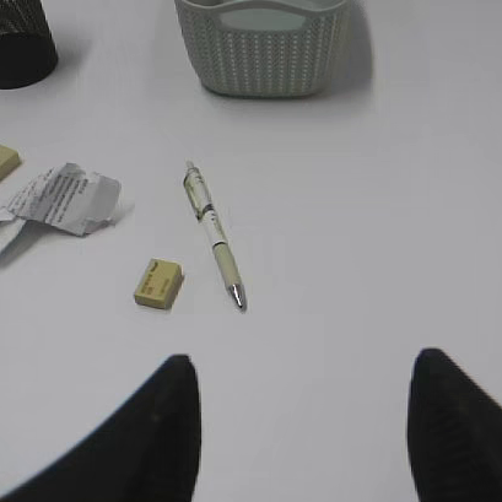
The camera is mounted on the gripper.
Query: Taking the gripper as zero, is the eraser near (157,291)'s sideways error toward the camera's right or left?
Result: left
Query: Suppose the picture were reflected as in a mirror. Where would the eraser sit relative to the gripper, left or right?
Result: right
